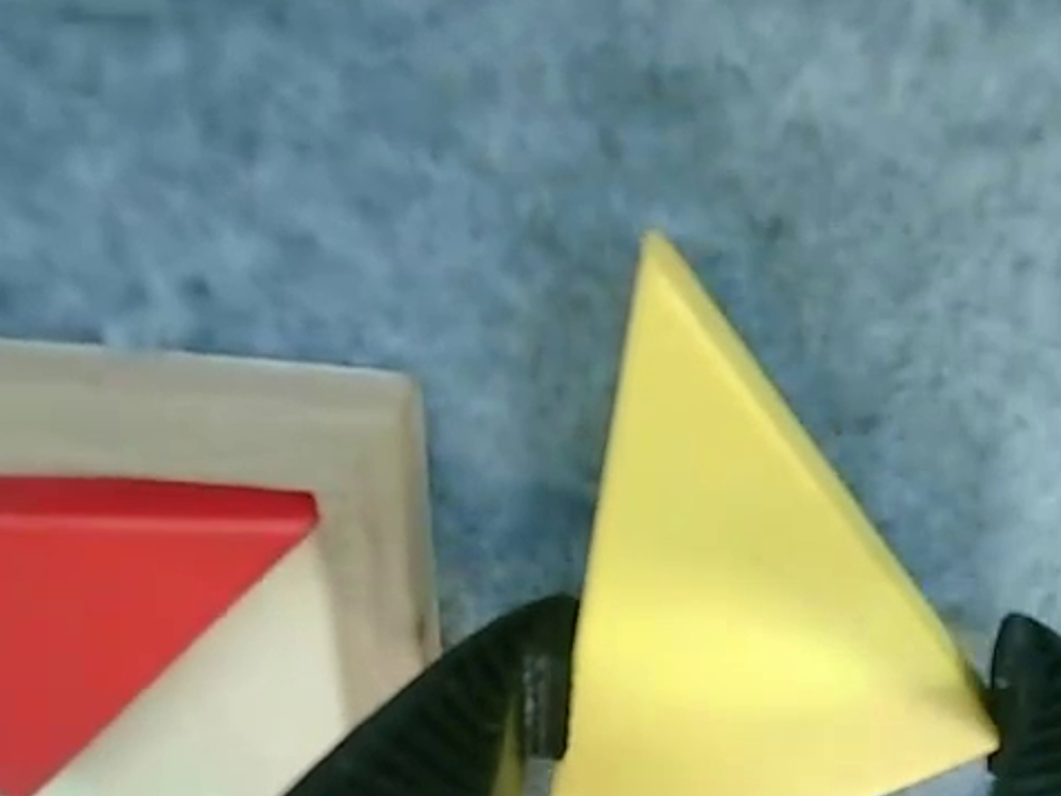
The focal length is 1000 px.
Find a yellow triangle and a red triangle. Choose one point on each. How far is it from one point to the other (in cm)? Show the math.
Yellow triangle: pixel (772, 683), depth ≈ 10.7 cm
Red triangle: pixel (83, 583), depth ≈ 11.1 cm
Gap in the image plane ≈ 7.6 cm
Depth gap = 11.1 − 10.7 = 0.4 cm
Total distance = √(gap in the image plane² + depth gap²) = √(7.6² + 0.4²) = 7.6 cm
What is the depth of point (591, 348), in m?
0.104
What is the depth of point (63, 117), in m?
0.093
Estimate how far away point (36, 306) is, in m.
0.104
